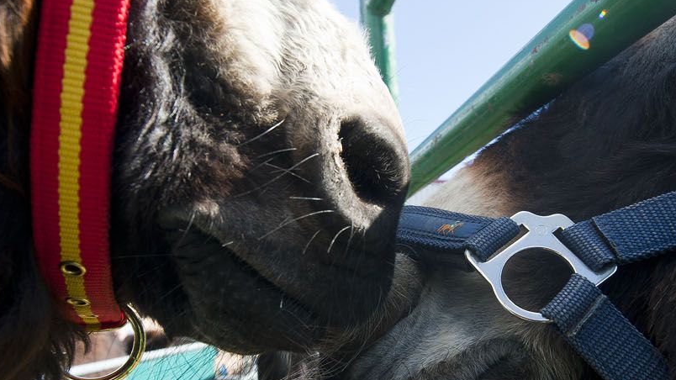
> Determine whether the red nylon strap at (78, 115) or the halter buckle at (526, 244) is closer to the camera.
red nylon strap
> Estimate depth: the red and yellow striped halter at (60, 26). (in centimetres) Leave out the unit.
30.7
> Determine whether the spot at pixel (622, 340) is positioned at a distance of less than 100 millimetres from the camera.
no
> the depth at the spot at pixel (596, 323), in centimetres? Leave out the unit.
37.1
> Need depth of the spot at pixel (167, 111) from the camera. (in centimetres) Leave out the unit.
33.1
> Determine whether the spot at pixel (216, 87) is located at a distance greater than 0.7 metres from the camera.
no
